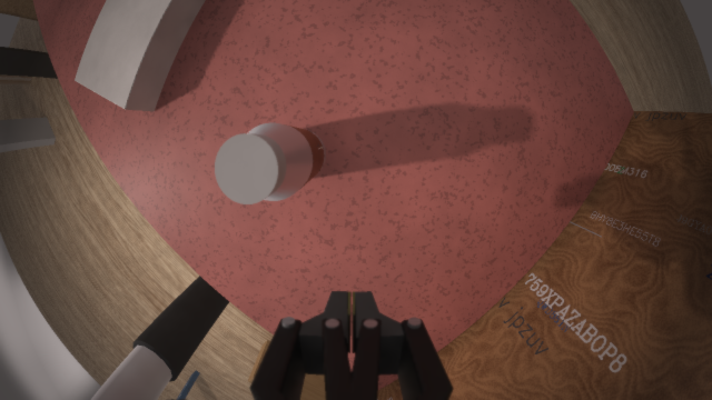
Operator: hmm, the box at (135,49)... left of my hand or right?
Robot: Left
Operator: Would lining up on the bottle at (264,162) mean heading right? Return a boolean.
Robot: False
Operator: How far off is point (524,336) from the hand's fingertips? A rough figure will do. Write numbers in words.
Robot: Twenty-one centimetres
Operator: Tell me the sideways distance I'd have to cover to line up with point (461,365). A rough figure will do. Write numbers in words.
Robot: Twelve centimetres right
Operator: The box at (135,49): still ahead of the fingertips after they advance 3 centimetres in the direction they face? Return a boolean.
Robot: True
